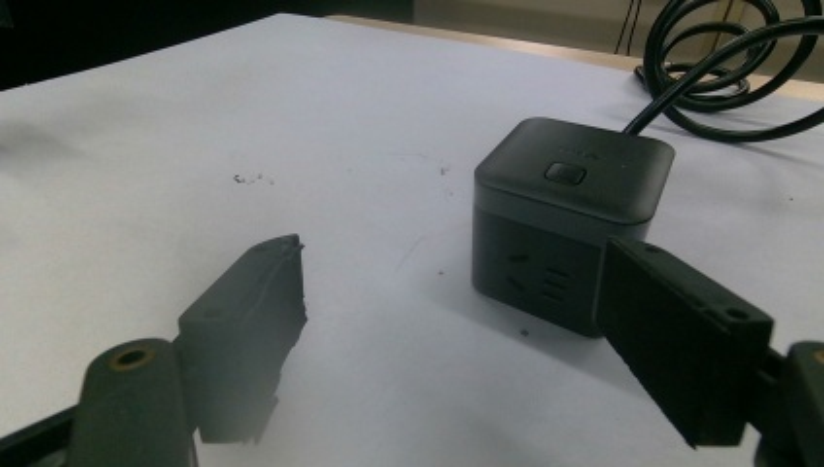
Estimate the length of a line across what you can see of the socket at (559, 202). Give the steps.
Real size: about 7.7 cm
Opposite edges: (518, 307), (590, 127)
Size in the image = sqrt((590 - 518)^2 + (307 - 127)^2) = 194 px
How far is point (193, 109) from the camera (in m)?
0.36
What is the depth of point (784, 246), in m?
0.19
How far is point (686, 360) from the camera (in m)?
0.06
